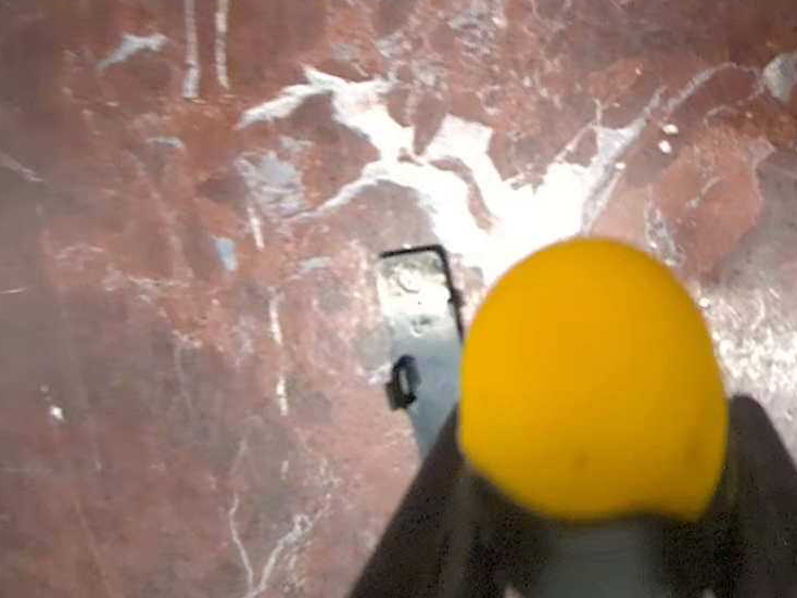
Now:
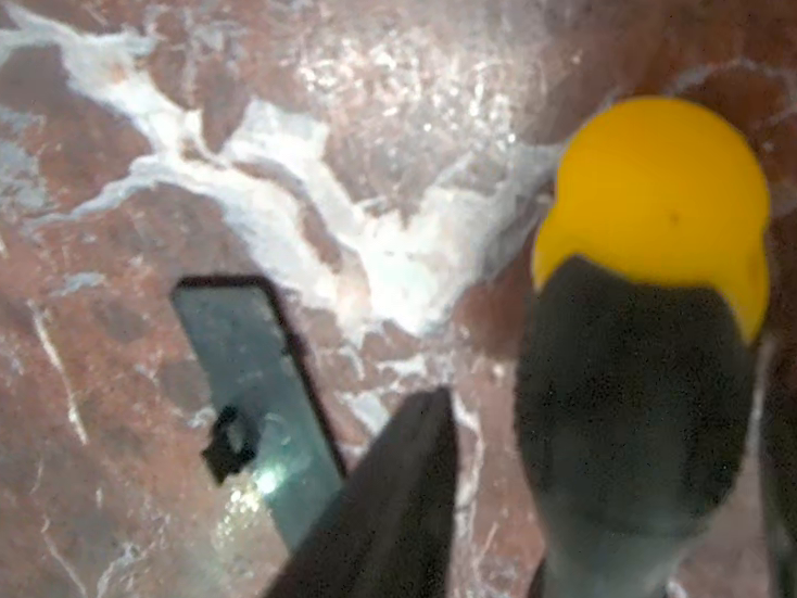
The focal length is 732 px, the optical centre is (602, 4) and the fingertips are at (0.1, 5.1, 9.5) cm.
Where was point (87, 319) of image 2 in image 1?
[309, 297]
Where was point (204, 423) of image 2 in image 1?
[380, 379]
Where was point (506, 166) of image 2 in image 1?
[597, 145]
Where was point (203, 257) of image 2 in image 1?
[400, 235]
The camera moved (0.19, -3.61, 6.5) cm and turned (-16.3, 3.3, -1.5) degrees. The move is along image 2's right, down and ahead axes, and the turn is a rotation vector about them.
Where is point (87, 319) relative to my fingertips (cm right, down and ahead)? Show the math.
In image 1: (309, 297)
Lens distortion: small
Without the rotation = (309, 297) rotated by (16.3, -3.3, 1.5) degrees = (276, 71)
Shift in y = 71 - 319 = -248 px
Pixels from centre = 71 - 4 = 67 px
Depth = (focal length * move down - pixels from centre * move ahead) / shift = (732 * (-3.61) - 67 * 6.5) / (-248) = (-2642.52 - 435.5) / (-248) = -3078.02 / (-248) = 12.4 cm
Right of the camera: about -8.7 cm
Down from the camera: about 5.0 cm
From the fingertips = (right, down, depth) - fingertips = (-8.7, 5.0, 12.4) - (0.1, 5.1, 9.5) = (-8.8, -0.1, 2.9) cm
Between the fingers? no
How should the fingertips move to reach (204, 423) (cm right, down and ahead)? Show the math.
In image 1: (380, 379)
Lens distortion: small
Without the rotation = (380, 379) rotated by (16.3, -3.3, 1.5) degrees = (350, 143)
Shift in y = 143 - 423 = -280 px
Pixels from centre = 143 - 4 = 139 px
Depth = (focal length * move down - pixels from centre * move ahead) / shift = (732 * (-3.61) - 139 * 6.5) / (-280) = (-2642.52 - 903.5) / (-280) = -3546.02 / (-280) = 12.7 cm
Right of the camera: about -6.9 cm
Down from the camera: about 6.8 cm
From the fingertips = (right, down, depth) - fingertips = (-6.9, 6.8, 12.7) - (0.1, 5.1, 9.5) = (-7.0, 1.7, 3.2) cm
Between the fingers? no
